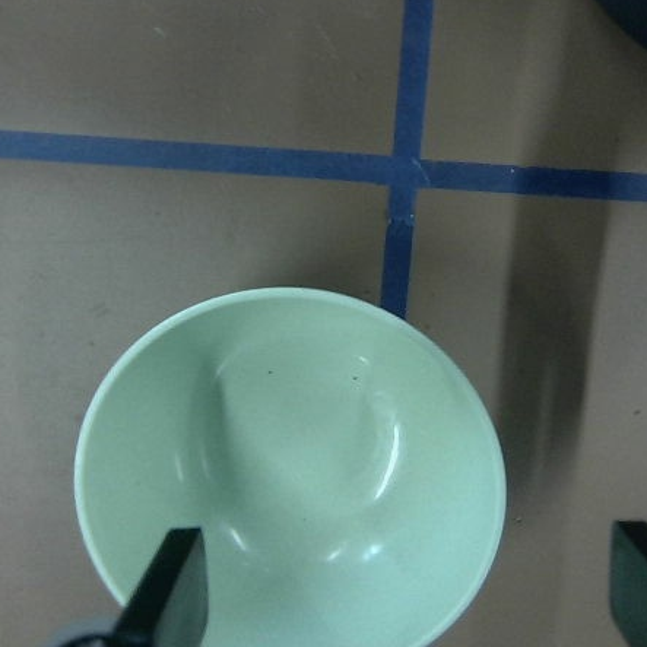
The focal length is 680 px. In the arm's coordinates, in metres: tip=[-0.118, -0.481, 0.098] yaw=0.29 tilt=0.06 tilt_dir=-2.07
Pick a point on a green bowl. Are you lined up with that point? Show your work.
Green bowl: at (289, 421)
Spot straight below the gripper: (397, 413)
Error right in the picture ≈ -0.041 m
Error up in the picture ≈ -0.005 m
Picture right, in the arm's axes = (cos(yaw), sin(yaw)) = (cos(0.29), sin(0.29)) = (0.958, 0.286)
Picture up, in the arm's axes = (-sin(yaw), cos(yaw)) = (-0.286, 0.958)
Move = error right × picture right + error up × picture up = -0.041 × (0.958, 0.286) + (-0.005) × (-0.286, 0.958) = (-0.038, -0.017) m
Goal = tip + move = (-0.118, -0.481) + (-0.038, -0.017) = (-0.156, -0.498) m
Distance to move = √((-0.038)² + (-0.017)²) = 0.042 m
Lined up (within 0.02 m)? 0.042 ≥ 0.02, so no
